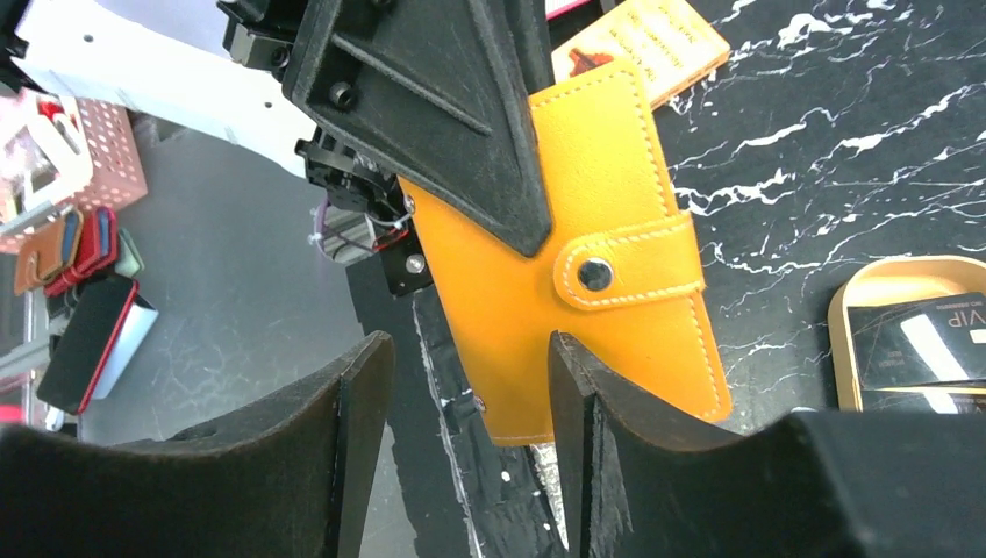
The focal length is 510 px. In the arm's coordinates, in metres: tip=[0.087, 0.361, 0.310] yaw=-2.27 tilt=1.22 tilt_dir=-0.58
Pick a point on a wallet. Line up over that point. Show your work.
Wallet: at (515, 297)
Where the gripper would land: (485, 354)
Offset right in the image ≈ 0.013 m
Offset up in the image ≈ 0.015 m
Image right, in the arm's axes = (cos(yaw), sin(yaw)) = (cos(-2.27), sin(-2.27)) = (-0.644, -0.765)
Image up, in the arm's axes = (-sin(yaw), cos(yaw)) = (0.765, -0.644)
Move = offset right × image right + offset up × image up = 0.013 × (-0.644, -0.765) + 0.015 × (0.765, -0.644) = (0.003, -0.020) m
Target = tip + move = (0.087, 0.361) + (0.003, -0.020) = (0.090, 0.341) m
Length of the move = √(0.003² + (-0.020)²) = 0.02022 m
Lined up before moving (within 0.02 m)? 0.02022 ≥ 0.02, so no
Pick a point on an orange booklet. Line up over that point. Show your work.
Orange booklet: at (651, 31)
Where the gripper would land: (485, 354)
Offset right in the image ≈ 0.084 m
Offset up in the image ≈ 0.343 m
Image right, in the arm's axes = (cos(yaw), sin(yaw)) = (cos(-2.27), sin(-2.27)) = (-0.644, -0.765)
Image up, in the arm's axes = (-sin(yaw), cos(yaw)) = (0.765, -0.644)
Move = offset right × image right + offset up × image up = 0.084 × (-0.644, -0.765) + 0.343 × (0.765, -0.644) = (0.208, -0.285) m
Target = tip + move = (0.087, 0.361) + (0.208, -0.285) = (0.295, 0.076) m
Length of the move = √(0.208² + (-0.285)²) = 0.353 m
Lined up before moving (within 0.02 m)? 0.353 ≥ 0.02, so no
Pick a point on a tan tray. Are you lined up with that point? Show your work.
Tan tray: at (898, 279)
Where the gripper would land: (485, 354)
Offset right in the image ≈ 0.226 m
Offset up in the image ≈ 0.084 m
Image right, in the arm's axes = (cos(yaw), sin(yaw)) = (cos(-2.27), sin(-2.27)) = (-0.644, -0.765)
Image up, in the arm's axes = (-sin(yaw), cos(yaw)) = (0.765, -0.644)
Move = offset right × image right + offset up × image up = 0.226 × (-0.644, -0.765) + 0.084 × (0.765, -0.644) = (-0.081, -0.227) m
Target = tip + move = (0.087, 0.361) + (-0.081, -0.227) = (0.006, 0.134) m
Length of the move = √((-0.081)² + (-0.227)²) = 0.241 m
Lined up (within 0.02 m)? 0.241 ≥ 0.02, so no
